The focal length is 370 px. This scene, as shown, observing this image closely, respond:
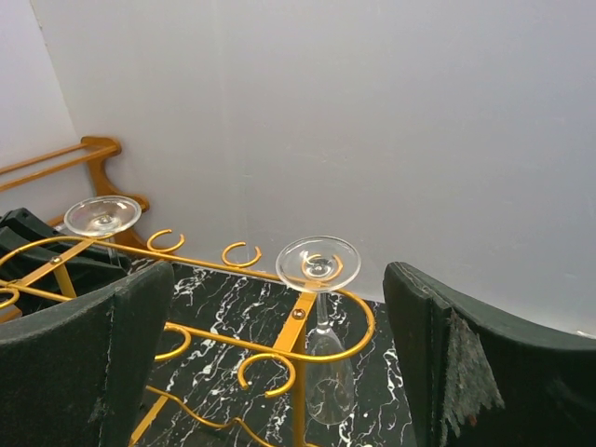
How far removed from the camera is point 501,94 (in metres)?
0.547

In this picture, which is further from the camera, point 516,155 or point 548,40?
point 516,155

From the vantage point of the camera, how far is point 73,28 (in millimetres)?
707

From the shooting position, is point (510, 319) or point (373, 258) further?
point (373, 258)

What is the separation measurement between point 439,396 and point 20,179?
84.3 cm

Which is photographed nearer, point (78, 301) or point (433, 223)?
point (78, 301)

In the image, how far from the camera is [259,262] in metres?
0.840

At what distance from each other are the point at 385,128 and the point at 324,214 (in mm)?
204

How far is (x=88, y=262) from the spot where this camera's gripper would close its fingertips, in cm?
31.9

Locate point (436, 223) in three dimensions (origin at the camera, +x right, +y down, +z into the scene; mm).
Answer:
(253, -6, 671)

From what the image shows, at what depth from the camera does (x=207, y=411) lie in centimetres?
55.2

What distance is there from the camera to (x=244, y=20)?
61.3cm

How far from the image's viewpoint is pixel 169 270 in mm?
146

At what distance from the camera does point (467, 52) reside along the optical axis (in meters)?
0.537

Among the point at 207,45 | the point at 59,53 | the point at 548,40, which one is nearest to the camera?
the point at 548,40

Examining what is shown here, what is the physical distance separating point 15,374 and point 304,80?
2.076 feet

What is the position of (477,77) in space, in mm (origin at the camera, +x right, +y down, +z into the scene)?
(270, -225, 548)

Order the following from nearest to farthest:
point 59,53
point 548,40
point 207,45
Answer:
point 548,40, point 207,45, point 59,53

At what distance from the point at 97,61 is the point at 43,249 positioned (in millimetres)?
529

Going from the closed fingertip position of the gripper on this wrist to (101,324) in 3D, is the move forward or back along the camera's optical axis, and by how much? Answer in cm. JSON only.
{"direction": "back", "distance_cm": 5.8}

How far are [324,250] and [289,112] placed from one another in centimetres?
42.0

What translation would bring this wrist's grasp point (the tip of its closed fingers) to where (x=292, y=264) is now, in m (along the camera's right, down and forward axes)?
(0.003, 0.014, 0.152)

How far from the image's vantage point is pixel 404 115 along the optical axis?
0.604 metres

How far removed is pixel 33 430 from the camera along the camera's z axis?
0.070 m

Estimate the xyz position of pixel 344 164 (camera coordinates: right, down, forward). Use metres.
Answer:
(0.083, -0.115, 0.674)

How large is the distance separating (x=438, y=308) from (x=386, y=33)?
0.568m

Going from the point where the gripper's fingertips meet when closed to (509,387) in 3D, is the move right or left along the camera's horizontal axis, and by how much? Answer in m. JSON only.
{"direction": "right", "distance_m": 0.047}
